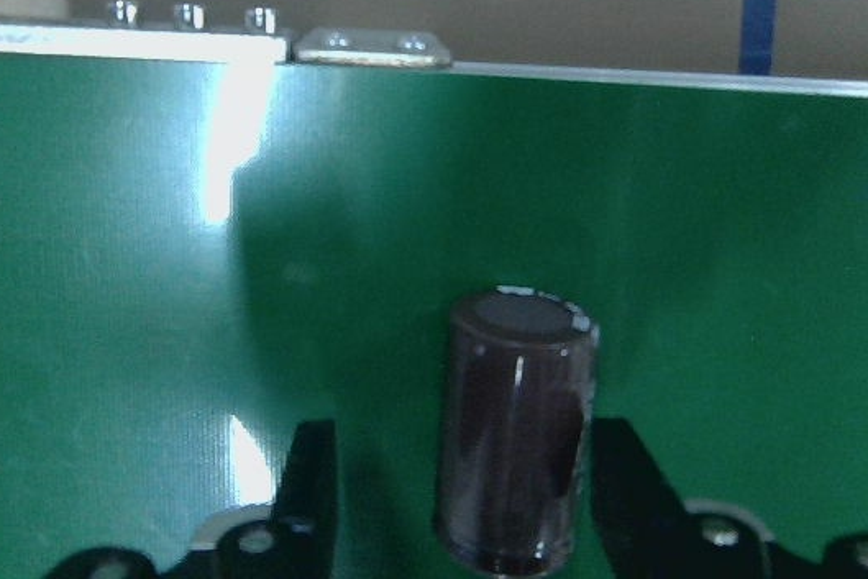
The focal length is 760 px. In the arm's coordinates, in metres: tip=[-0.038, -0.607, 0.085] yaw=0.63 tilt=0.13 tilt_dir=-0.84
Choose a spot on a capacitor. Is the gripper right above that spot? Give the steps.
Capacitor: at (516, 435)
Where the gripper would land: (460, 460)
Error right in the picture: about 0.009 m
Error up in the picture: about 0.014 m
Picture right, in the arm's axes = (cos(yaw), sin(yaw)) = (cos(0.63), sin(0.63)) = (0.808, 0.589)
Picture up, in the arm's axes = (-sin(yaw), cos(yaw)) = (-0.589, 0.808)
Move = error right * picture right + error up * picture up = 0.009 * (0.808, 0.589) + 0.014 * (-0.589, 0.808) = (-0.001, 0.017) m
Goal = tip + move = (-0.038, -0.607) + (-0.001, 0.017) = (-0.039, -0.590) m
Distance to move = sqrt((-0.001)^2 + 0.017^2) = 0.017 m
Lined up (within 0.02 m)? 0.017 < 0.02, so yes
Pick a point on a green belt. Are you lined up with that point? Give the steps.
Green belt: at (86, 253)
Where the gripper would land: (460, 460)
Error right in the picture: about -0.080 m
Error up in the picture: about 0.042 m
Picture right, in the arm's axes = (cos(yaw), sin(yaw)) = (cos(0.63), sin(0.63)) = (0.808, 0.589)
Picture up, in the arm's axes = (-sin(yaw), cos(yaw)) = (-0.589, 0.808)
Move = error right * picture right + error up * picture up = -0.080 * (0.808, 0.589) + 0.042 * (-0.589, 0.808) = (-0.089, -0.013) m
Goal = tip + move = (-0.038, -0.607) + (-0.089, -0.013) = (-0.127, -0.620) m
Distance to move = sqrt((-0.089)^2 + (-0.013)^2) = 0.090 m
Lined up (within 0.02 m)? 0.090 >= 0.02, so no
